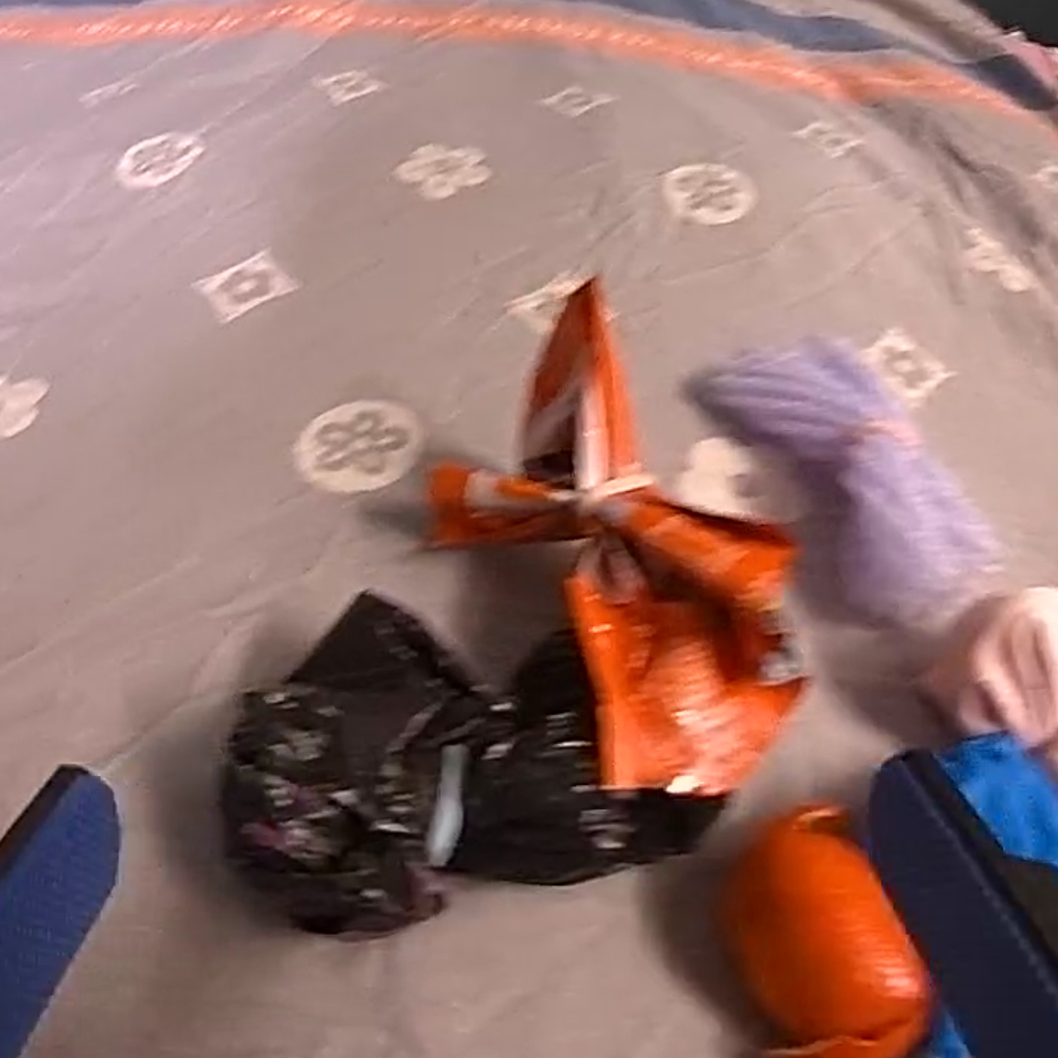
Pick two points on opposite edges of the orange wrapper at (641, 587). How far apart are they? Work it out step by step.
Physical size ≈ 11.9 cm
Endpoints: (521, 426), (764, 751)
Apparent size = √((764 − 521)² + (751 − 426)²) = 406 px
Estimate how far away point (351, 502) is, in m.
0.31
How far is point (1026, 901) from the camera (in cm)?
7.7
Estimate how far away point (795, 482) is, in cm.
32.2
